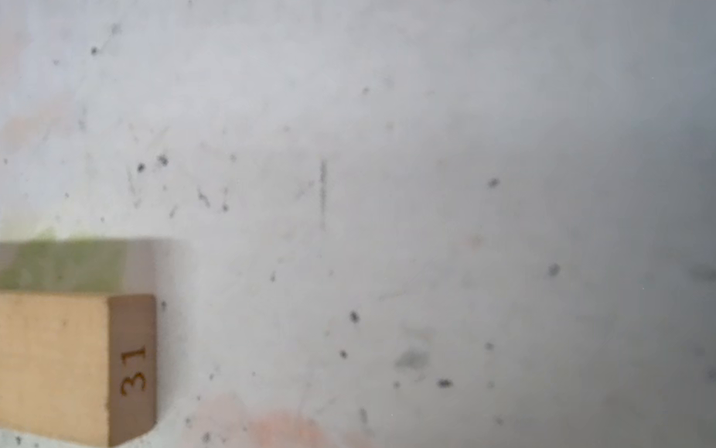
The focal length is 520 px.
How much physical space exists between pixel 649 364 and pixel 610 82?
0.033 metres

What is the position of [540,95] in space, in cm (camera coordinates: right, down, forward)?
(2.2, -1.4, 8.1)

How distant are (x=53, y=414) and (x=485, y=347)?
7.0cm

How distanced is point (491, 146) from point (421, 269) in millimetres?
18

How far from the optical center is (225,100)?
91 mm

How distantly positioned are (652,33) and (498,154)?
1.9 centimetres

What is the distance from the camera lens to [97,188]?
0.096m

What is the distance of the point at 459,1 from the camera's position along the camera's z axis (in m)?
0.085

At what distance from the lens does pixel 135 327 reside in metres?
0.084

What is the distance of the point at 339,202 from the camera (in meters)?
0.085

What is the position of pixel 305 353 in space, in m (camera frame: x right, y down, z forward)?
(-0.008, 0.020, 0.084)

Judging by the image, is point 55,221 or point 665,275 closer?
point 665,275

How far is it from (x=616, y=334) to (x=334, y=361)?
0.036 m

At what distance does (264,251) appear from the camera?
8.7 cm

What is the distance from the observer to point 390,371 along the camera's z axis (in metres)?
0.081

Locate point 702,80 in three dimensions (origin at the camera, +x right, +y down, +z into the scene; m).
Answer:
(0.037, -0.014, 0.078)

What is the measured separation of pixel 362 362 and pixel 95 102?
2.69 inches

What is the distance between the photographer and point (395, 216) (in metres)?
0.084

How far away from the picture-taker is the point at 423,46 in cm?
8.5
